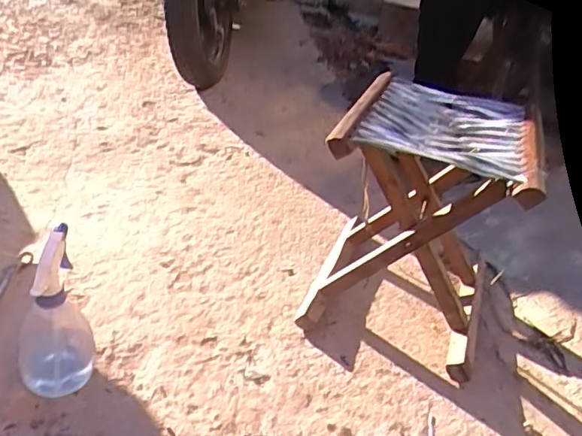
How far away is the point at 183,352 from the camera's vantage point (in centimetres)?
71.5

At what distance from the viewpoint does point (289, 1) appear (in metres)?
2.30

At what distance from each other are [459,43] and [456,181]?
1.694 ft

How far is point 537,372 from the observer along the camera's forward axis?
0.74 metres

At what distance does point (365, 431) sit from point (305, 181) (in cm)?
65.0

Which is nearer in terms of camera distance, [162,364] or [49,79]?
[162,364]

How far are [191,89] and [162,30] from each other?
458 millimetres

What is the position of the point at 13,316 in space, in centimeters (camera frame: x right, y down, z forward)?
(-36.5, 12.9, 71.0)

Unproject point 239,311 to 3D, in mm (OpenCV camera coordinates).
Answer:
(-75, 137, 792)

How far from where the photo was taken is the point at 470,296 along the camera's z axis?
822 mm

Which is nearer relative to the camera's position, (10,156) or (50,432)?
(50,432)

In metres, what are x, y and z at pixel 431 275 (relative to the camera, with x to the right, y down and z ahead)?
(0.193, 0.079, 0.740)

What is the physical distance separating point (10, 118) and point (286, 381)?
2.859ft

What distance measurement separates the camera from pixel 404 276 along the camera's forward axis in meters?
0.90

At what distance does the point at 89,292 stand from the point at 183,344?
0.18 meters

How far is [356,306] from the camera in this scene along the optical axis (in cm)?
82.6

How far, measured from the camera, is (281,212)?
1018 millimetres

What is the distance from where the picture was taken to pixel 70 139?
1.15 meters

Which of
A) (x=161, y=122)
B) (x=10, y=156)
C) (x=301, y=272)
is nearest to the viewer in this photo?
(x=301, y=272)

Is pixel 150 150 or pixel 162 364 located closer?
pixel 162 364

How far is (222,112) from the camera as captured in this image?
1385 mm

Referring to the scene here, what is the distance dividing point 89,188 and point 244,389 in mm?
529

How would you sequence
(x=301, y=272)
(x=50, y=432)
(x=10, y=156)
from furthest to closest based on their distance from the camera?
(x=10, y=156), (x=301, y=272), (x=50, y=432)
